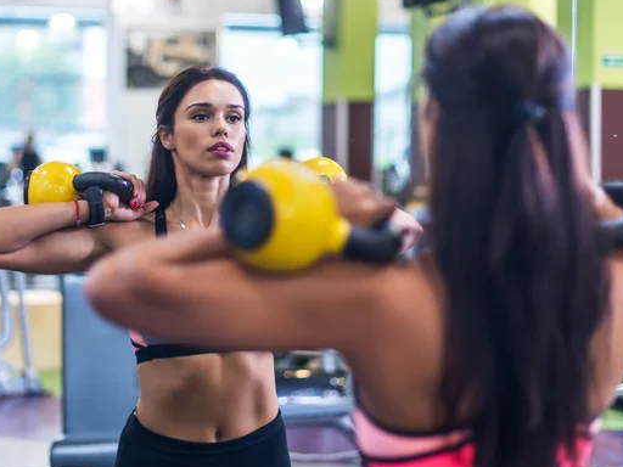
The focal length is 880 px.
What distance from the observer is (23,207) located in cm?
192

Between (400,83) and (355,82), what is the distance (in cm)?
208

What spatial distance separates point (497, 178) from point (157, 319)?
0.43 m

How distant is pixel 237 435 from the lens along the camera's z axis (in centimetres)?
194

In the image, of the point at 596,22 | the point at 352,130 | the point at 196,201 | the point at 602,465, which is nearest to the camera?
the point at 196,201

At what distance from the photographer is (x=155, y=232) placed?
2.05 m

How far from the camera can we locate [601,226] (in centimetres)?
113

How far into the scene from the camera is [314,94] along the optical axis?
40.9ft

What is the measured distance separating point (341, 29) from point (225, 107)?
8314mm

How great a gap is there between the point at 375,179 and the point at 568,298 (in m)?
8.96

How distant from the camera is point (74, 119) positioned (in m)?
11.1

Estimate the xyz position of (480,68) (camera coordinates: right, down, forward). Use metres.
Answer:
(0.20, -0.20, 1.05)

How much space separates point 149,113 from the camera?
36.3 feet

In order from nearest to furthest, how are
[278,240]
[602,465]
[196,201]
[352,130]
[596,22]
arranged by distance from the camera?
[278,240]
[196,201]
[602,465]
[596,22]
[352,130]

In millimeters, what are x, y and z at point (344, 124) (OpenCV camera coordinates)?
(384, -1251, 10086)

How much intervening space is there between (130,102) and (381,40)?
12.3 feet

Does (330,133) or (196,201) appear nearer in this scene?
(196,201)

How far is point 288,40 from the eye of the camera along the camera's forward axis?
12.2 metres

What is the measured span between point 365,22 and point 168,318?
31.1 ft

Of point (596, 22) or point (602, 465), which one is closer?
point (602, 465)

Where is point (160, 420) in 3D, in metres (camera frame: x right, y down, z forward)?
(-0.33, 0.41, 1.92)

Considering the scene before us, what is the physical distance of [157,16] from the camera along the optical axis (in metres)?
11.1

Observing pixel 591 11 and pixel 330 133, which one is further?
pixel 330 133
